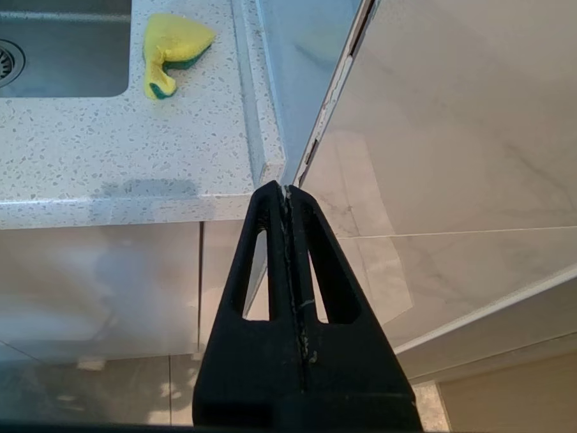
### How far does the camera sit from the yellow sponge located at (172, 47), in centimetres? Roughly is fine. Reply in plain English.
In this image, the depth of the yellow sponge located at (172, 47) is roughly 33 centimetres.

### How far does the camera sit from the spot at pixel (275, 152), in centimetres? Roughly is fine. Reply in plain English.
In this image, the depth of the spot at pixel (275, 152) is roughly 27 centimetres.

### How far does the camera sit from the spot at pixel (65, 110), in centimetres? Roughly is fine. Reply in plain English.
In this image, the depth of the spot at pixel (65, 110) is roughly 30 centimetres.

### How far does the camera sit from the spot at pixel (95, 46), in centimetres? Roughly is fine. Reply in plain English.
In this image, the depth of the spot at pixel (95, 46) is roughly 62 centimetres.

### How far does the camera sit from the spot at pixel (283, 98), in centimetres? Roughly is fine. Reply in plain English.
In this image, the depth of the spot at pixel (283, 98) is roughly 27 centimetres.

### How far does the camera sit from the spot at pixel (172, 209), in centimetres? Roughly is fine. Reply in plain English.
In this image, the depth of the spot at pixel (172, 209) is roughly 29 centimetres.

